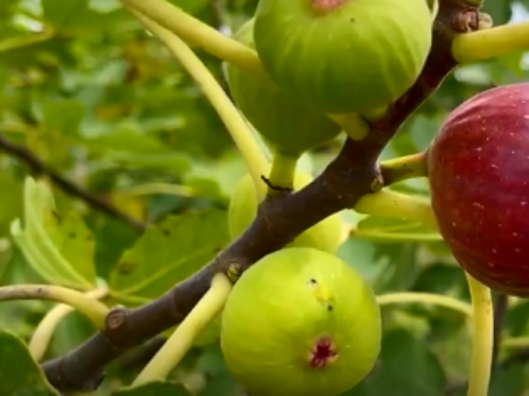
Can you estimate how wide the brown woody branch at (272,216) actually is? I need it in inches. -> Around 0.5 in.
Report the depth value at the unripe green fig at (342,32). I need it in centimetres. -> Around 30.8 cm.
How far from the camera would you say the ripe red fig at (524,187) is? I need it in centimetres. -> Around 32.6 cm.
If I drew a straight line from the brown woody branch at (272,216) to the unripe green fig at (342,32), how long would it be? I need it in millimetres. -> Around 73 mm.
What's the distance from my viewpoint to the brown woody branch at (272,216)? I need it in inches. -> Around 14.3 in.
